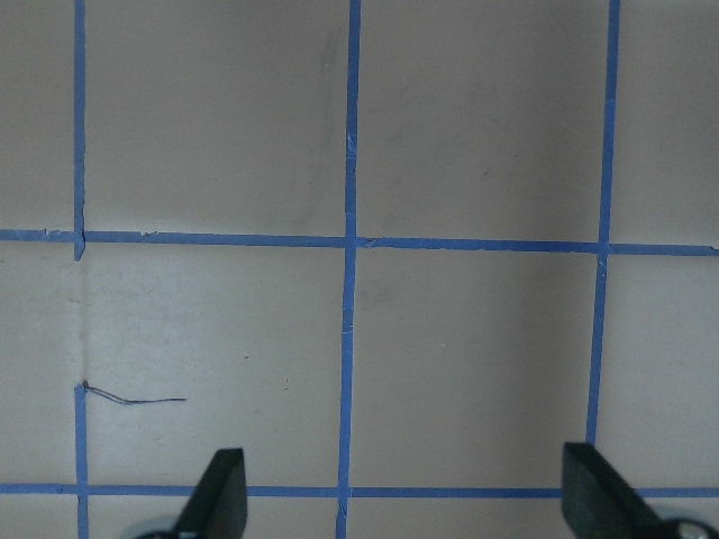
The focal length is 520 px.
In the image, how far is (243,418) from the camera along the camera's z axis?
494mm

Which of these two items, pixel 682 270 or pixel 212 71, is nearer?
pixel 212 71

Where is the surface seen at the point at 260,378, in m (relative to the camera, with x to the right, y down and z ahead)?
(-0.096, 0.103, 0.492)

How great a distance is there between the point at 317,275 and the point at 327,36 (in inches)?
8.53

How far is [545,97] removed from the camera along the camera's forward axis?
0.483 metres

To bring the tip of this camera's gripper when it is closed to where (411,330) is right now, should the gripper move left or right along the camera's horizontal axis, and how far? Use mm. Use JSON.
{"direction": "right", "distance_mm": 35}

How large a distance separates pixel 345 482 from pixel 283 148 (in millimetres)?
321

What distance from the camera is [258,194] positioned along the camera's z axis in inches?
18.86

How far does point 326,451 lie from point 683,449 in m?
0.352

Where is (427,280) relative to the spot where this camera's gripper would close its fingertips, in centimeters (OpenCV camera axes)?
(5.0, -4.8, 33.1)

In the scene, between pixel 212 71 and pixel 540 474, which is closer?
pixel 212 71

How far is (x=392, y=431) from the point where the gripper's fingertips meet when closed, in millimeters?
355

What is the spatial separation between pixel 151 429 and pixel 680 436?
513mm

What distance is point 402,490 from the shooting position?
0.505 m

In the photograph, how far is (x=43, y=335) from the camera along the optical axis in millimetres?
480

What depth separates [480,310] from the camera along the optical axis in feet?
1.625

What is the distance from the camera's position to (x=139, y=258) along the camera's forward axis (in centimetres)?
47.9

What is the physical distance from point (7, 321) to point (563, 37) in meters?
0.574

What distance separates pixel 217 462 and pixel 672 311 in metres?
0.498

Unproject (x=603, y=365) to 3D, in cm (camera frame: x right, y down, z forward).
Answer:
(23.3, 9.3, 50.4)

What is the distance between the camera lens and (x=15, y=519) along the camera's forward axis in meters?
0.492

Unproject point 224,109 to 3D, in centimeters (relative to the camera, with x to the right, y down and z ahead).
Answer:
(-12.4, -14.5, 47.2)

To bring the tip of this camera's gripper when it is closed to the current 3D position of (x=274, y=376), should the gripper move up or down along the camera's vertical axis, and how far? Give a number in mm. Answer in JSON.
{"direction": "down", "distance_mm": 43}

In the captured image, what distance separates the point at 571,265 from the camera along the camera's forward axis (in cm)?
49.6
